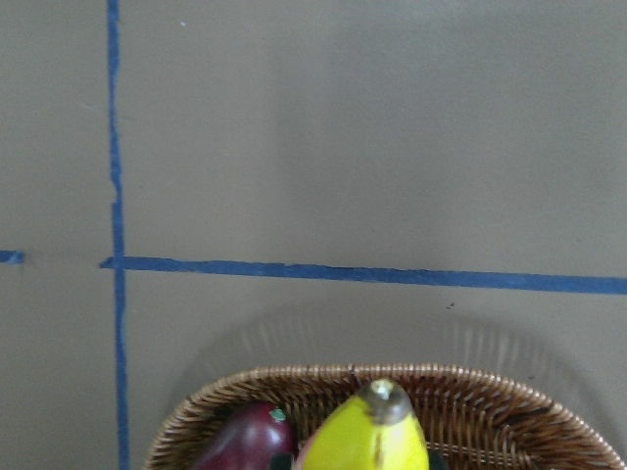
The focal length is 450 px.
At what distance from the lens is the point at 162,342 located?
1.155 feet

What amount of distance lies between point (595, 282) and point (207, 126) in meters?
0.279

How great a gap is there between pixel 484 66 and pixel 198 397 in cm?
28.4

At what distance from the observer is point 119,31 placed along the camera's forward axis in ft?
1.130

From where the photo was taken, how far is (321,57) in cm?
30.9

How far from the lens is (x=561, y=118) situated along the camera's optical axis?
27.7cm

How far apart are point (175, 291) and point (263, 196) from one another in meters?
0.101

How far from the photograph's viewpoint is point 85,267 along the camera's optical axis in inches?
14.35

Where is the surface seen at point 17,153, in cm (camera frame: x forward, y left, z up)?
(37.4, 24.6, 6.6)

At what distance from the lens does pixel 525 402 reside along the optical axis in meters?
0.259

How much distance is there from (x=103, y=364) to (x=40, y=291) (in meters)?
0.082

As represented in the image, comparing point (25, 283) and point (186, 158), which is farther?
point (25, 283)

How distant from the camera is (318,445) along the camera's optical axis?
213 mm

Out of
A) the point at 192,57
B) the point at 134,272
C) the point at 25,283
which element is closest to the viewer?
the point at 192,57

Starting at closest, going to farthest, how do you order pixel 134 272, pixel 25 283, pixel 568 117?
pixel 568 117, pixel 134 272, pixel 25 283

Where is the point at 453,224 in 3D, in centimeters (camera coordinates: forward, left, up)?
(29.6, -9.0, 0.6)

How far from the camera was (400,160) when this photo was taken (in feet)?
0.989

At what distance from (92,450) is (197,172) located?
24.8 cm

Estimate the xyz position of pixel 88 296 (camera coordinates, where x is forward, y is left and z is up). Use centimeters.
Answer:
(36.5, 18.2, -5.1)

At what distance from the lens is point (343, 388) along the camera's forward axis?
0.949 feet

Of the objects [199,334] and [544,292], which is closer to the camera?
[544,292]

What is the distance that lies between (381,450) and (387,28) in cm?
25.1

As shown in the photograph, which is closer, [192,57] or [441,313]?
[441,313]
